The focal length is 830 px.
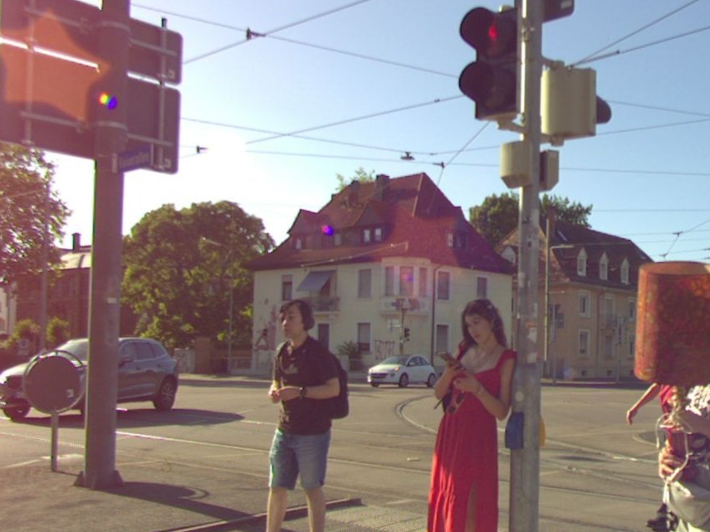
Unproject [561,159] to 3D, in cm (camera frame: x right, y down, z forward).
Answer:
(111, -56, 438)

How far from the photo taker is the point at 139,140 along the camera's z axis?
814 centimetres

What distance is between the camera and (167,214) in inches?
2490

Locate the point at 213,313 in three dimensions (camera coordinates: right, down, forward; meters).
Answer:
(-10.14, 3.45, 63.22)

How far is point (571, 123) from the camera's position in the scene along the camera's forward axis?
4537 millimetres

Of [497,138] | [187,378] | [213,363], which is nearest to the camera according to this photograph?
[497,138]

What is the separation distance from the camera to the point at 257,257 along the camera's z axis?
6896 cm

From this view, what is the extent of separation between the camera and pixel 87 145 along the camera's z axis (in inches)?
347

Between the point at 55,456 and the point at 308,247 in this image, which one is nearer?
the point at 55,456

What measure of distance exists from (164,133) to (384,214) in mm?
44575

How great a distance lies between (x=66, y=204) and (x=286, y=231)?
14.9 m

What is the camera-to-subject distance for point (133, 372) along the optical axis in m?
18.9

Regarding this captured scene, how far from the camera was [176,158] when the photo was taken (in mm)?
9442

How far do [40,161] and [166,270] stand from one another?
14189 mm

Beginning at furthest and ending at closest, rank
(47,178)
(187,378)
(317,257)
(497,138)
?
(47,178), (317,257), (187,378), (497,138)

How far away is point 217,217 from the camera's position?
209ft

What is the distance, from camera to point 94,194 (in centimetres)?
845

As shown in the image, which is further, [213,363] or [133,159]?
[213,363]

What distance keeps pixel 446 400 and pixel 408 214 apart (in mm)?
49485

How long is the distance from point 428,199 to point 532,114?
2028 inches

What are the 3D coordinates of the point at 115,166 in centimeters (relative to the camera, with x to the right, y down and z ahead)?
(-223, -91, 847)

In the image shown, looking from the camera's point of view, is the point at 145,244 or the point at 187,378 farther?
the point at 145,244

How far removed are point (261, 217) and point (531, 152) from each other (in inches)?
2488
